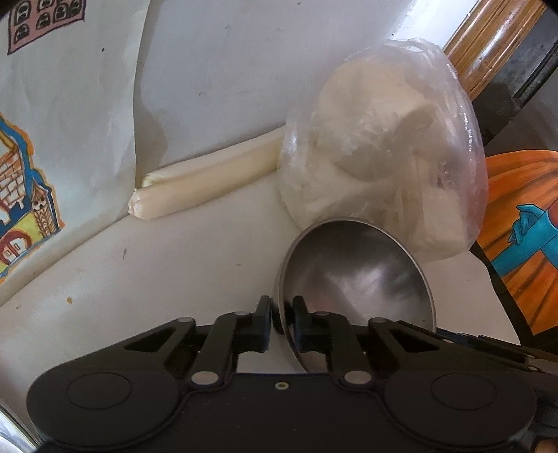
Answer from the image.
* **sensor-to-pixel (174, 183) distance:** 172 millimeters
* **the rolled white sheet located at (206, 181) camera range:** 186 millimeters
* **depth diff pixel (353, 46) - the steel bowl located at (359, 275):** 32 millimeters
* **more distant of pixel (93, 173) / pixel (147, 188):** pixel (147, 188)
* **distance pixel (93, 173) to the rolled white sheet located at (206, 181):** 85 millimeters
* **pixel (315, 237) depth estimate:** 168 millimeters
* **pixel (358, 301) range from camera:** 188 millimeters
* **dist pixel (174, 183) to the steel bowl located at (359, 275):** 151 millimeters
